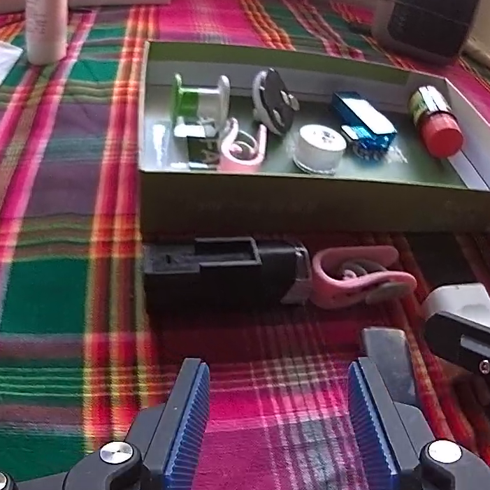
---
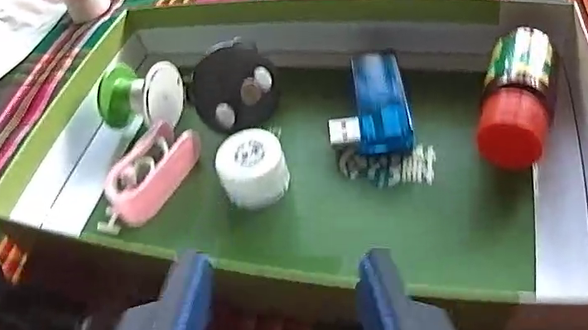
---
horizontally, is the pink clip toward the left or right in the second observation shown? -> left
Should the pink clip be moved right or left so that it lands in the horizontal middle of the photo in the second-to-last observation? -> left
